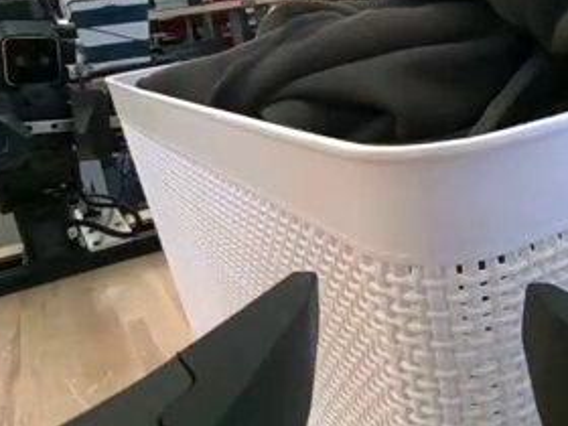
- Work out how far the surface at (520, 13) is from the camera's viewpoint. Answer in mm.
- 252 millimeters
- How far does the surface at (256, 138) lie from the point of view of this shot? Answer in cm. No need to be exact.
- 17 centimeters
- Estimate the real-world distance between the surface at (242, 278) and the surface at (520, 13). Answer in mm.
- 151 millimeters
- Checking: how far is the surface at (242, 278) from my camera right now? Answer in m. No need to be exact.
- 0.25 meters
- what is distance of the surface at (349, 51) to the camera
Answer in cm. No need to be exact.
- 27 centimeters
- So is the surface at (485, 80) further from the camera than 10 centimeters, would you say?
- yes
